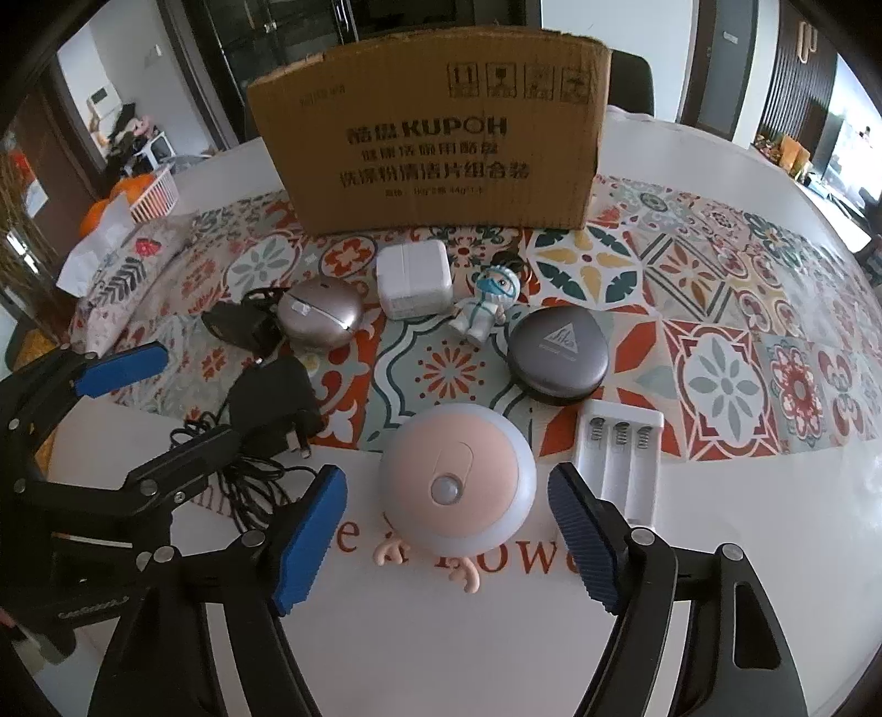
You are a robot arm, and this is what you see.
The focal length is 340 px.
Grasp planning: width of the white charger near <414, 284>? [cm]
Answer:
4.3 centimetres wide.
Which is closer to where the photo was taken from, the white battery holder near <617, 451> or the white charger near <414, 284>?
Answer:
It looks like the white battery holder is nearer.
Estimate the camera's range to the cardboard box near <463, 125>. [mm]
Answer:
165 millimetres or so.
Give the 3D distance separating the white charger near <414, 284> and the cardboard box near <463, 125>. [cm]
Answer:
About 10.8 centimetres, straight-line.
